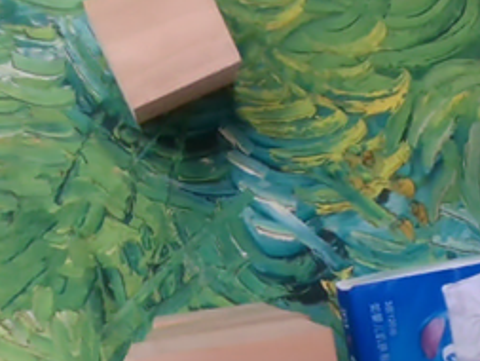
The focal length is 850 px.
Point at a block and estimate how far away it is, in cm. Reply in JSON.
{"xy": [154, 18], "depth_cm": 42.6}
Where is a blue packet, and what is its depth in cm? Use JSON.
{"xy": [391, 303], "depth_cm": 44.2}
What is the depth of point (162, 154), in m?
0.479
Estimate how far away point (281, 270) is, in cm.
48.2
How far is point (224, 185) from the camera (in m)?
0.481
